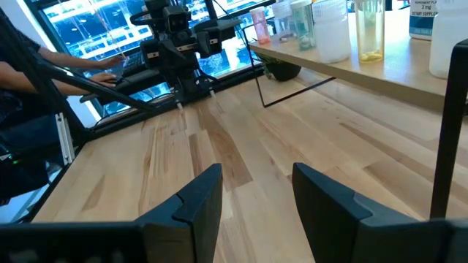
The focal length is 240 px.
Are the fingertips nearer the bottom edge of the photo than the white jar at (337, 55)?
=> Yes.
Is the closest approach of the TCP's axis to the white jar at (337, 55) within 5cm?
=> no
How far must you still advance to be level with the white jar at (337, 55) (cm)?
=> 16.7cm more.
